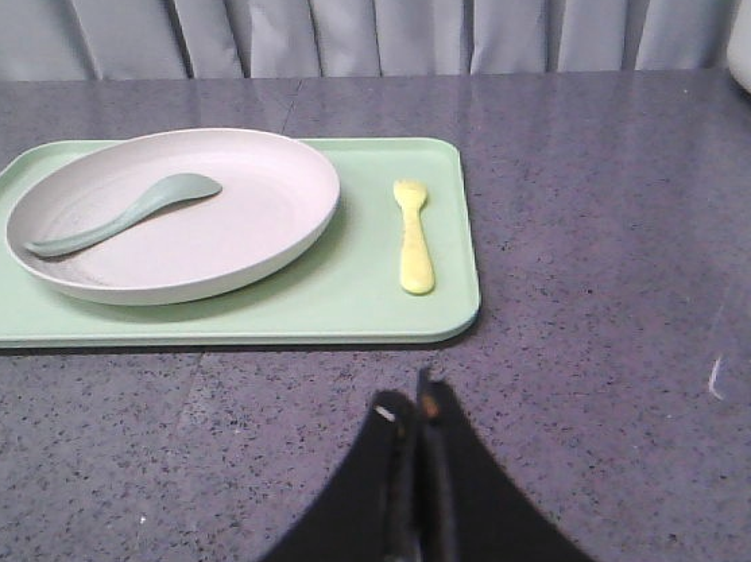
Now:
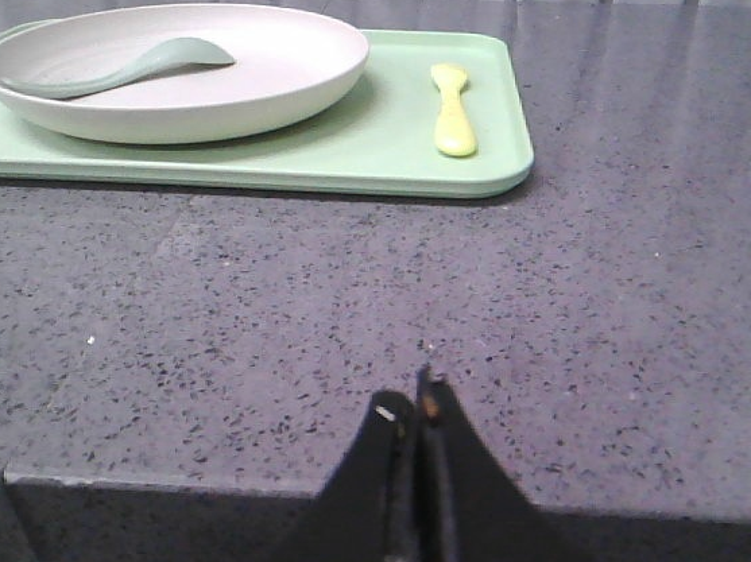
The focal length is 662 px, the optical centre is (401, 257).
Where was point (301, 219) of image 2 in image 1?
[292, 374]
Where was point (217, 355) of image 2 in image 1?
[239, 528]
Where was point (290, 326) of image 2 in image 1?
[292, 495]
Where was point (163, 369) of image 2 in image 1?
[200, 547]
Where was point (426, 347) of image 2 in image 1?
hidden
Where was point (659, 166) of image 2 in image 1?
[585, 291]
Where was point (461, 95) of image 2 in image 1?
[420, 214]
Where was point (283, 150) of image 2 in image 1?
[273, 295]
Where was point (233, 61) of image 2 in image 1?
[220, 188]
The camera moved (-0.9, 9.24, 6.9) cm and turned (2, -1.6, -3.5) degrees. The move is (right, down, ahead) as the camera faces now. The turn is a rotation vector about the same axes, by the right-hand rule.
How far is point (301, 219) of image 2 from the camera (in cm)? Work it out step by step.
Same point in image 1: (292, 374)
Lens distortion: small
With the camera's turn undone = (292, 374) rotated by (-2, 1.6, 3.5) degrees = (303, 391)
Shift in y = 391 - 219 = 172 px
Pixels from centre = 391 - 257 = 134 px
Depth = (focal length * move down - pixels from centre * move ahead) / shift = (662 * 9.24 - 134 * 6.9) / 172 = (6116.88 - 924.6) / 172 = 5192.28 / 172 = 30.2 cm
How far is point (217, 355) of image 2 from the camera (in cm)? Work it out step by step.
Same point in image 1: (239, 528)
Lens distortion: small
With the camera's turn undone = (239, 528) rotated by (-2, 1.6, 3.5) degrees = (239, 543)
Shift in y = 543 - 355 = 188 px
Pixels from centre = 543 - 257 = 286 px
Depth = (focal length * move down - pixels from centre * move ahead) / shift = (662 * 9.24 - 286 * 6.9) / 188 = (6116.88 - 1973.4) / 188 = 4143.48 / 188 = 22.0 cm
